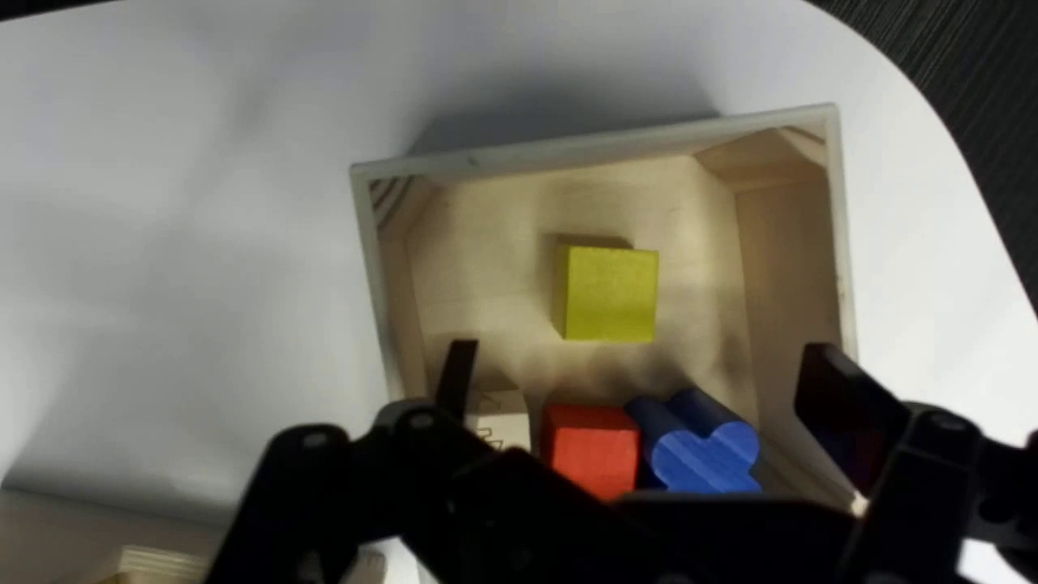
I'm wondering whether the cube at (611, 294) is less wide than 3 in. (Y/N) Y.
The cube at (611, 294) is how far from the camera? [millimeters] 192 mm.
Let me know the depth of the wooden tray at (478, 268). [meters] 0.217 m.
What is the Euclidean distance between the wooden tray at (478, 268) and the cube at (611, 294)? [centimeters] 5.2 cm.
